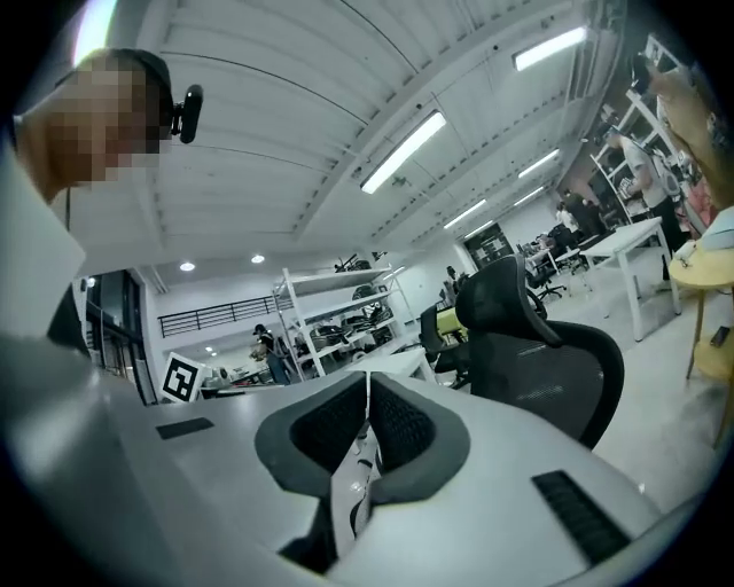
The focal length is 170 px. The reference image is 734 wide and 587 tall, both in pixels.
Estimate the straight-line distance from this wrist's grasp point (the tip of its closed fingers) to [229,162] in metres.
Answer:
2.113

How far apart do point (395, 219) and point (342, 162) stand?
209.2 centimetres

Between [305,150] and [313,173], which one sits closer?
[305,150]

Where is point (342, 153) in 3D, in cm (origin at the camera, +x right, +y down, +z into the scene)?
(-29.5, -152.8, 170.1)

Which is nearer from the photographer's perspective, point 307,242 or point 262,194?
point 262,194

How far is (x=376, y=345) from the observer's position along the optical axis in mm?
3199

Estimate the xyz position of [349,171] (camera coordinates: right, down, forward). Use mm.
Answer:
(-215, -1313, 1776)

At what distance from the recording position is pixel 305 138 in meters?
1.353

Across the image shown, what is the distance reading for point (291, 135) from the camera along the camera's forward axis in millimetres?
1265

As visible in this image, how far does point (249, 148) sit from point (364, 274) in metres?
2.215

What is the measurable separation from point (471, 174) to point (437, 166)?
1089mm

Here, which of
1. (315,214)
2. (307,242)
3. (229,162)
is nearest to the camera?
(229,162)

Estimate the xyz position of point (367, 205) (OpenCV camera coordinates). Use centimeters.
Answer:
(-0.5, -140.5, 289.4)

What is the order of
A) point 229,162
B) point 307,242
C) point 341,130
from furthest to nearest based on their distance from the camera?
point 307,242, point 341,130, point 229,162

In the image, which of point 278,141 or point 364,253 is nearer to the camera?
point 278,141

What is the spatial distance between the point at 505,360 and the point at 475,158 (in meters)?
3.432

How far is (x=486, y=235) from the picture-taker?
183.30 inches

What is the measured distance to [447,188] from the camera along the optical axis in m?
3.154

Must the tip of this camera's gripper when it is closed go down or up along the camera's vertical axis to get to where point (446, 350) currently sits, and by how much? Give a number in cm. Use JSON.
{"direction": "down", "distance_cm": 51.8}

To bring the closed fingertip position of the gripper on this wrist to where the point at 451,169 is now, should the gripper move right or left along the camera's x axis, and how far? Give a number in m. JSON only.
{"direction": "right", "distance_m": 1.519}

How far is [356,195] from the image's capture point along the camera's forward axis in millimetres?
2531

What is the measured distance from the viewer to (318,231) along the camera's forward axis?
302.3 centimetres

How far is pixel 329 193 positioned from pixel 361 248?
1887 millimetres

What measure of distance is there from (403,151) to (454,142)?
1265 millimetres

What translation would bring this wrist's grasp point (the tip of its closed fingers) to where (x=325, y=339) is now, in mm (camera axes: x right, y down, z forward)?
(-477, 569, 1768)

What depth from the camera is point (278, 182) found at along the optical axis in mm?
1720

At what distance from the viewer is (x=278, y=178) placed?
5.447 feet
